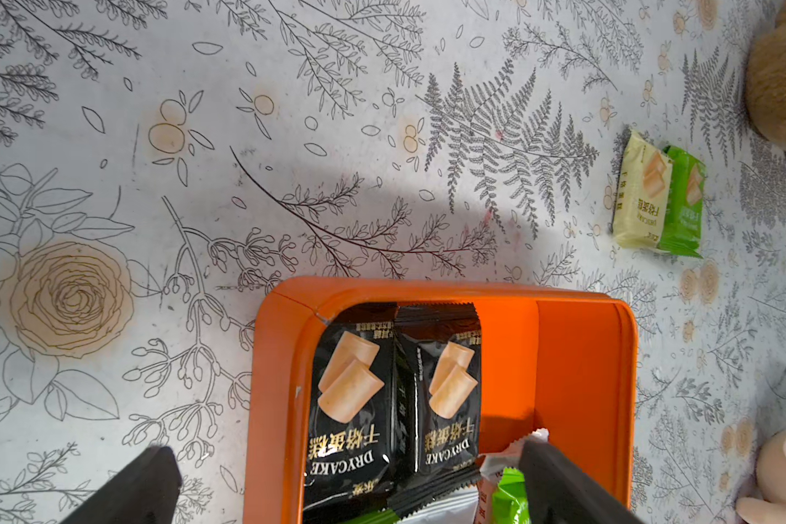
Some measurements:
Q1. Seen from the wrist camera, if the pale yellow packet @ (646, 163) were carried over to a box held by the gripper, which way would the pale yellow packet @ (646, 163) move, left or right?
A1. left

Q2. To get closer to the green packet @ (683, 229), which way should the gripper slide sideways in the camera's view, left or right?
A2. right

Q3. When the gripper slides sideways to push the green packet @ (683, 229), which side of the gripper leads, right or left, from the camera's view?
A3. right

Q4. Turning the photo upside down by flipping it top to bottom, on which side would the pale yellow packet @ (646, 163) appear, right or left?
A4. right

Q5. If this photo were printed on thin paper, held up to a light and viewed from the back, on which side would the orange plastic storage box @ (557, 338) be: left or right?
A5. left

